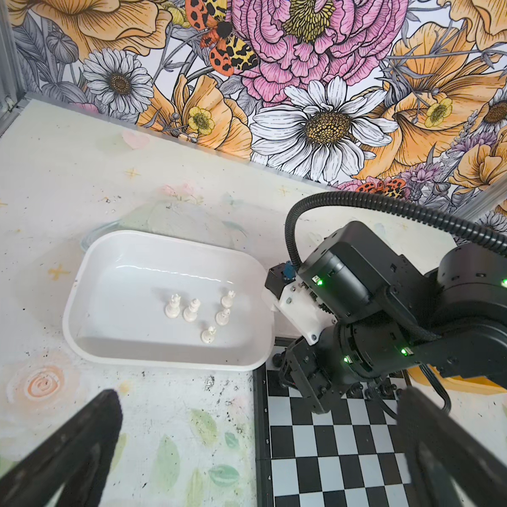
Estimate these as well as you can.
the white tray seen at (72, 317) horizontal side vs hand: Left.
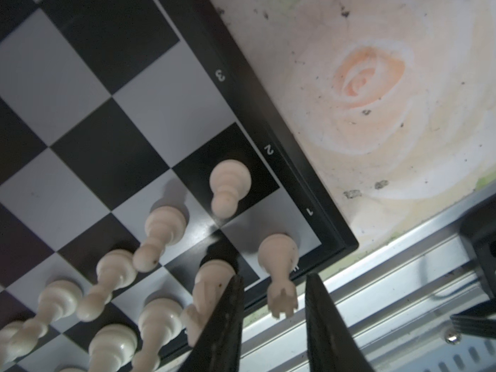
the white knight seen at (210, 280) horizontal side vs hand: Left.
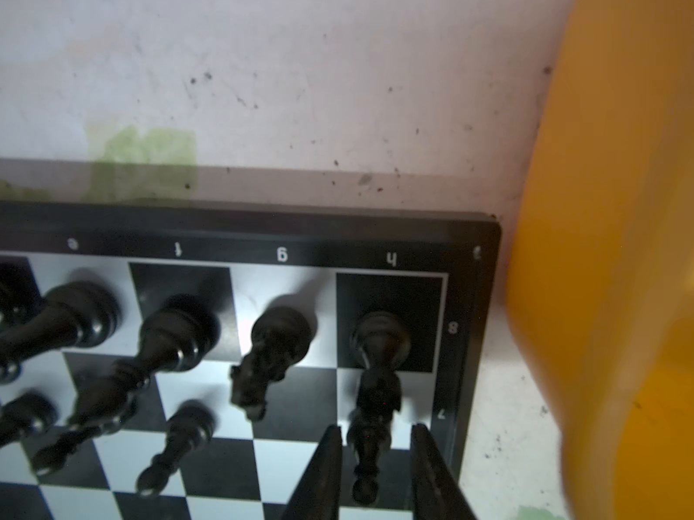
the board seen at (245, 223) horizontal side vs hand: Left.
